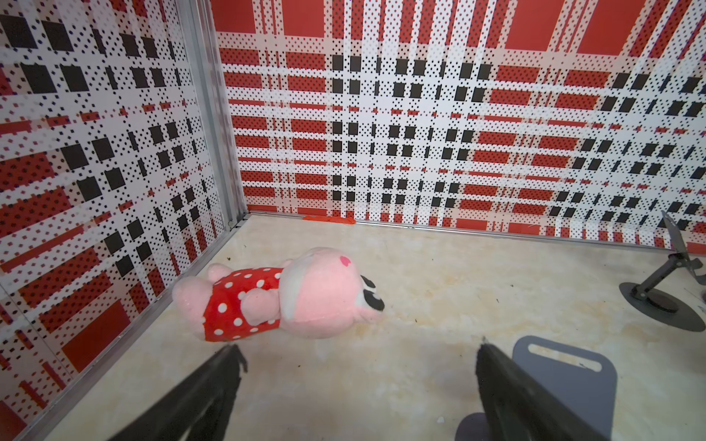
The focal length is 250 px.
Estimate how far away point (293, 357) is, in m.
0.266
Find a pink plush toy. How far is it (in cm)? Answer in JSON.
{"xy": [310, 297], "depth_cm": 23.8}
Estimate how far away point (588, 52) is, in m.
0.400
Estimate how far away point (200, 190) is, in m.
0.461
